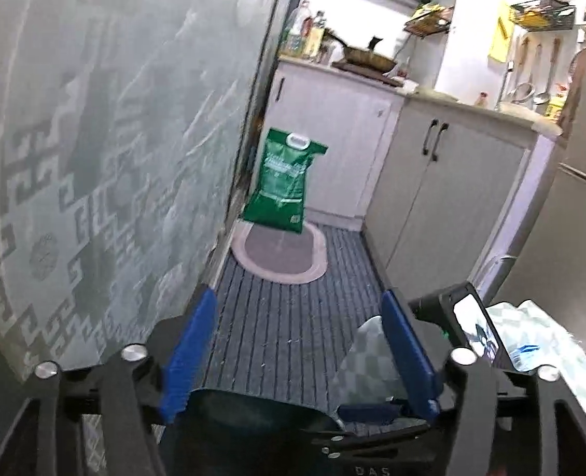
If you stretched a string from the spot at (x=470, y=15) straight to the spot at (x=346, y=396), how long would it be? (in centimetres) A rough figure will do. 161 cm
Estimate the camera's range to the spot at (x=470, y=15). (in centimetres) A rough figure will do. 106 cm
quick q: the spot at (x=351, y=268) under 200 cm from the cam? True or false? true
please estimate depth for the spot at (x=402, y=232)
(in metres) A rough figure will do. 1.10 m
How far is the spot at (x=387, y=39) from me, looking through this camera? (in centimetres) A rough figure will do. 153 cm
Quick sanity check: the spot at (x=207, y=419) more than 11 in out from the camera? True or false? true
